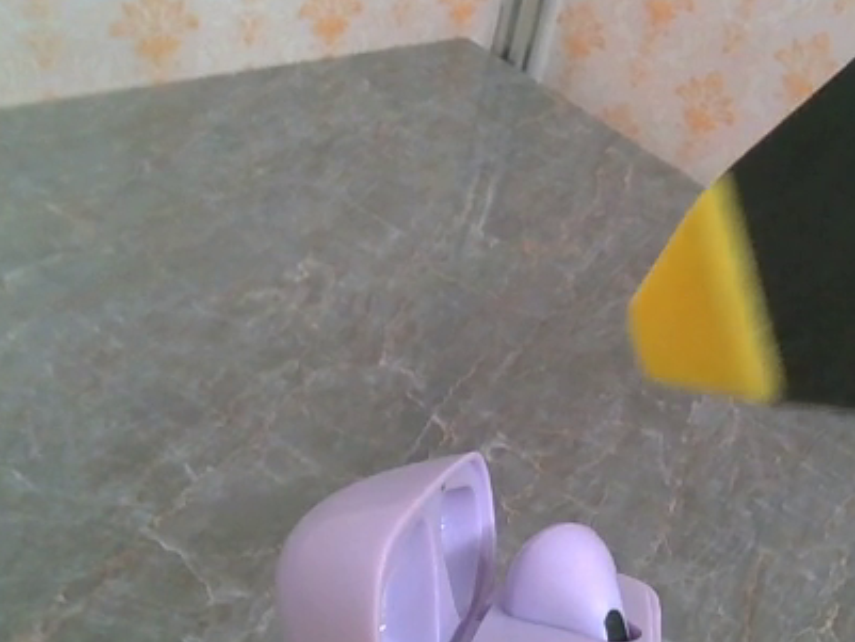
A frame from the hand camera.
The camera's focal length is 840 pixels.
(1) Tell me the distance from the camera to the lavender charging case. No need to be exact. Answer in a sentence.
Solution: Its depth is about 3 inches.
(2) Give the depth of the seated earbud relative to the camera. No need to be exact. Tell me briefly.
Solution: Close to 4 inches.
